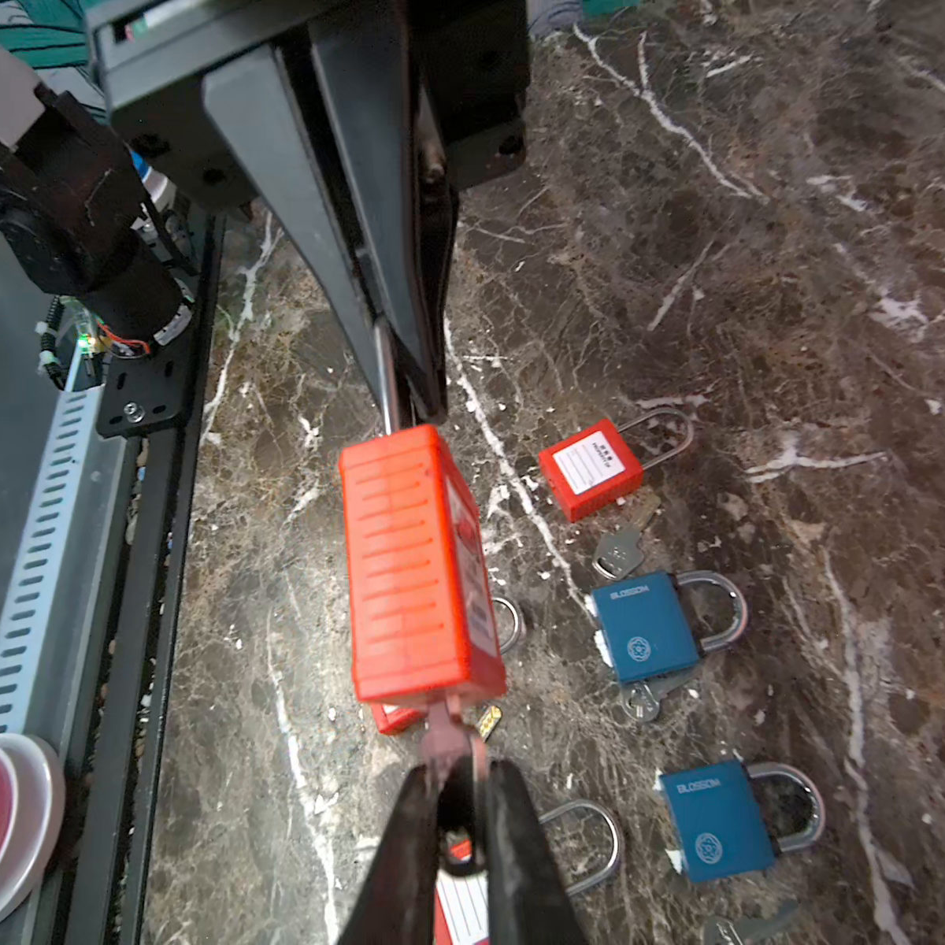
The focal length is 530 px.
Q1. If horizontal pixel positions are counted from the image's left edge, is the thin metal key at column 617, row 553's value smaller or larger than the gripper's?
A1. Larger

Q2. If the gripper moved sideways into the padlock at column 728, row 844, which side of the gripper, left or right, would lead into the contact, as the camera sees it?
A2. Right

Q3. If the centre marker had to be moved to sit on the padlock, should the marker go left or right?
A3. Right

